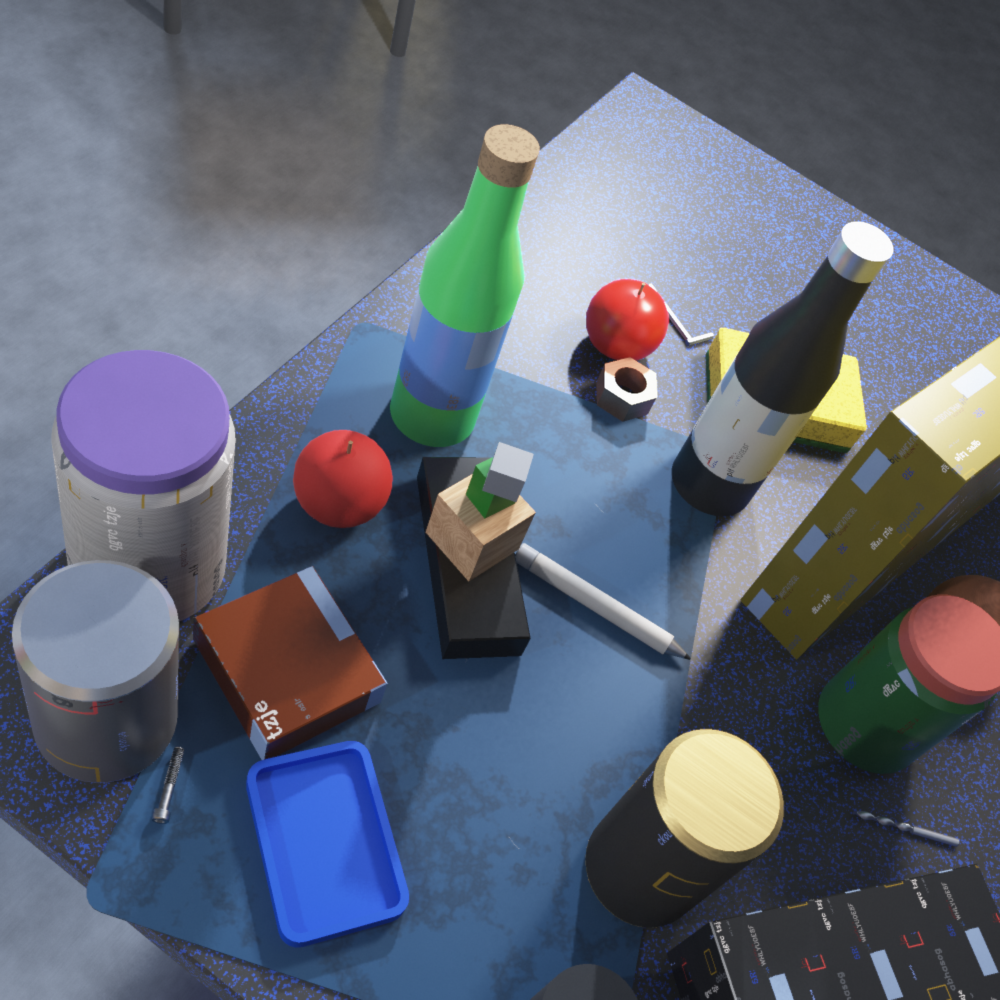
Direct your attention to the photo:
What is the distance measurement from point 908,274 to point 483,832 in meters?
0.638

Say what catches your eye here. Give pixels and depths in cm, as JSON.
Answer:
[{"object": "nut", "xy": [630, 379], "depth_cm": 85.6}]

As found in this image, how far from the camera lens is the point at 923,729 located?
2.199ft

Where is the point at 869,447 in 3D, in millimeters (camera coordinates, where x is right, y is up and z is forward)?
(200, 28, 638)

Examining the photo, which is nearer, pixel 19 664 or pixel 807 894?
pixel 19 664

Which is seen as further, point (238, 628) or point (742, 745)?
point (238, 628)

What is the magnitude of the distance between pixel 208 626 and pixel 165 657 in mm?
102

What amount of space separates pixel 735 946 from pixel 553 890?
10.6cm

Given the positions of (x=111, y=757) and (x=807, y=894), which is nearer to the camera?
(x=111, y=757)

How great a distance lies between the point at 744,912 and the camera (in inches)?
25.96

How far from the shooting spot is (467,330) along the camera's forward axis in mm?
698

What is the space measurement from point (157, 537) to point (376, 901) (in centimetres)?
21.9

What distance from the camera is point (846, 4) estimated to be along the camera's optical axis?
2.508 meters

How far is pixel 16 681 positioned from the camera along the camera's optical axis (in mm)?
639

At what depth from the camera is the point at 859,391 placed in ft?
2.866

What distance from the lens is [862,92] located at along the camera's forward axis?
2.329 m

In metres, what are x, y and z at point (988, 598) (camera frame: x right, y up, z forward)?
(0.308, -0.062, 0.743)

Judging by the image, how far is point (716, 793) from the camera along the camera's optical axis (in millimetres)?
559
